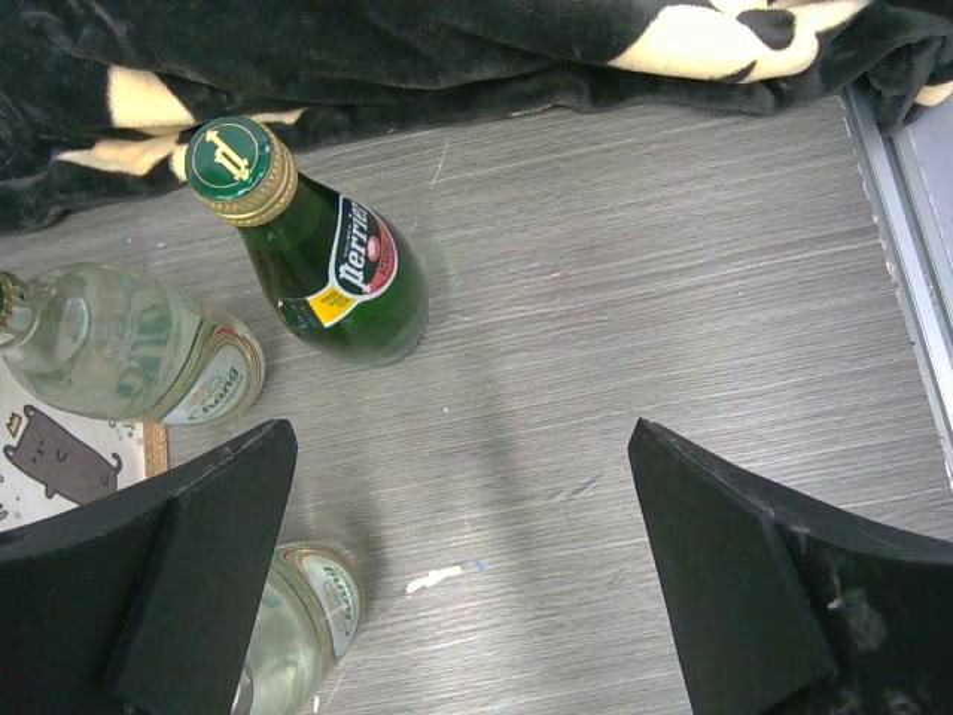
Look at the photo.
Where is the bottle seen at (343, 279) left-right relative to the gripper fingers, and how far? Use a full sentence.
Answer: The lateral move that lines the hand up with the bottle seen at (343, 279) is 44 millimetres to the left.
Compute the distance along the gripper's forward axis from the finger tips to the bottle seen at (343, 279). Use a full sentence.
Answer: The approach-axis offset between the TCP and the bottle seen at (343, 279) is 80 millimetres.
